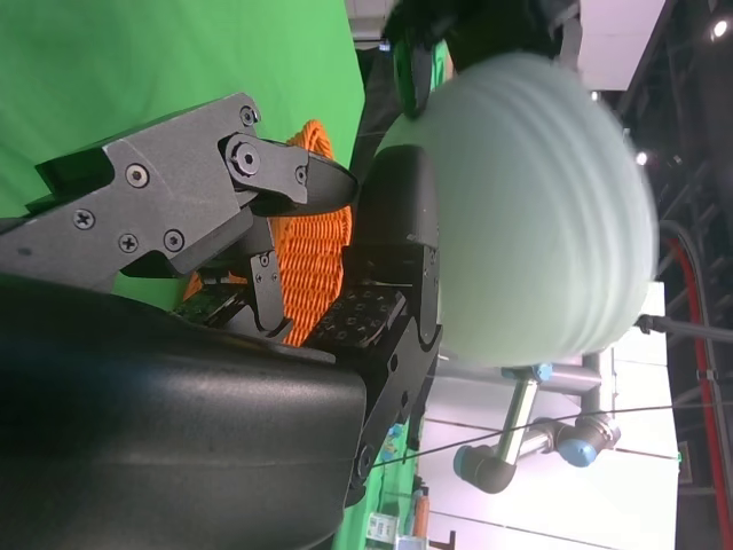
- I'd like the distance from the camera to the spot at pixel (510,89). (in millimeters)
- 213 mm
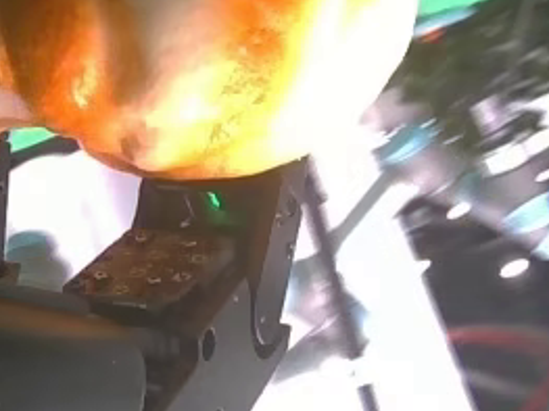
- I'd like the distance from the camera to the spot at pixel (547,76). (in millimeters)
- 4612 mm
